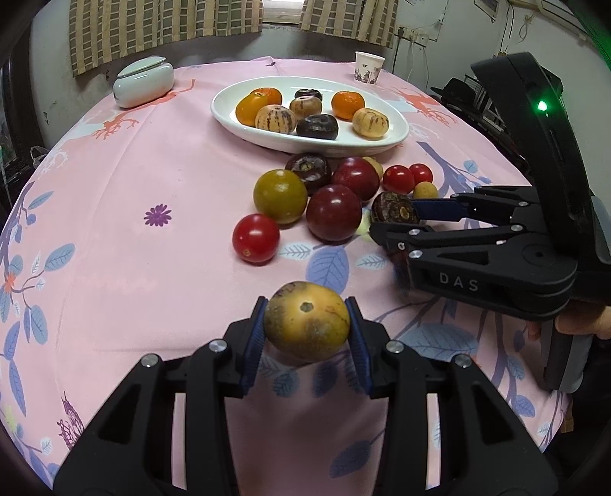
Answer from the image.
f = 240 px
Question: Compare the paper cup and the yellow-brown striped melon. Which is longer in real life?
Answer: the paper cup

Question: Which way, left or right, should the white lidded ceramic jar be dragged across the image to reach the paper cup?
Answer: right

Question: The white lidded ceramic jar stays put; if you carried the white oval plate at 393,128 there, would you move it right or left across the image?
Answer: left

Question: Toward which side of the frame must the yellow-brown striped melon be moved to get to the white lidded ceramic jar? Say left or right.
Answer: left

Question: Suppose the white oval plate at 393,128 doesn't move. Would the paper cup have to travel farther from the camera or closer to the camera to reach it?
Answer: closer

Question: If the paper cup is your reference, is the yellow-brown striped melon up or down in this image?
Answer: down

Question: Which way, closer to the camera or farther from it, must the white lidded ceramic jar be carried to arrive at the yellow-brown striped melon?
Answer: closer

